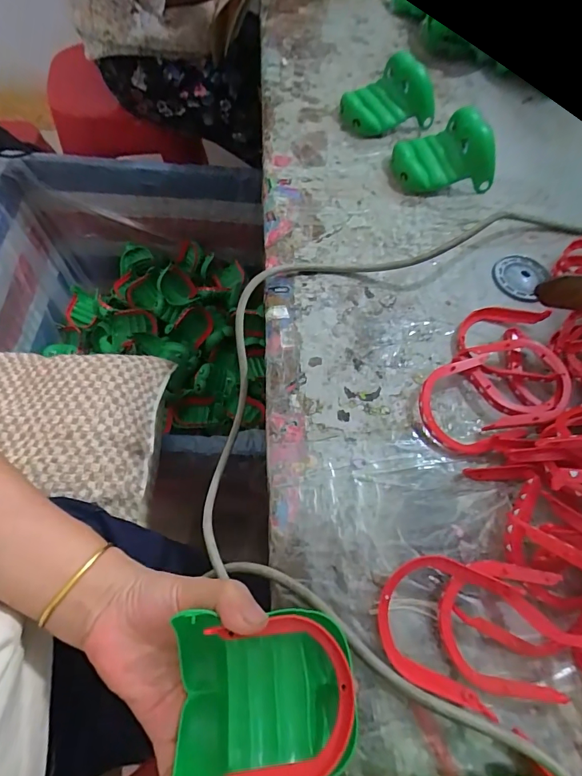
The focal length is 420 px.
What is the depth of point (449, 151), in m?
0.403
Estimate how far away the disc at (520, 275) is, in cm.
40.1
